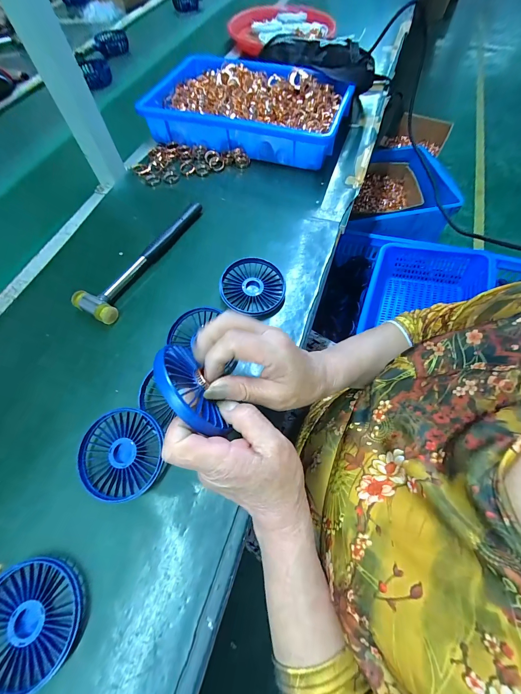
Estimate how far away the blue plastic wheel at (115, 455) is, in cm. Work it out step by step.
Opposite edges: (121, 408), (121, 502)
Physical span ≈ 9.7 cm
Span in the image = 502 − 408 = 94 px
Focal length ≈ 280 px
Depth = focal length × physical span / span in the image = 280 × 9.7 / 94 = 28.9 cm
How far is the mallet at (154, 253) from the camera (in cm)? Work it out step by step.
Opposite edges: (72, 305), (202, 207)
Physical span ≈ 23.9 cm
Span in the image = √((202 − 72)² + (305 − 207)²) = 163 px
Depth = focal length × physical span / span in the image = 280 × 23.9 / 163 = 41.1 cm
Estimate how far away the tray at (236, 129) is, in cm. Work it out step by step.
Opposite edges: (137, 101), (336, 139)
Physical span ≈ 39.0 cm
Span in the image = √((336 − 137)² + (139 − 101)²) = 203 px
Depth = focal length × physical span / span in the image = 280 × 39.0 / 203 = 53.8 cm
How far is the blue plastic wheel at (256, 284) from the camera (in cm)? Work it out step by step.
Opposite edges: (219, 288), (286, 288)
Physical span ≈ 9.0 cm
Span in the image = 286 − 219 = 67 px
Depth = focal length × physical span / span in the image = 280 × 9.0 / 67 = 37.6 cm
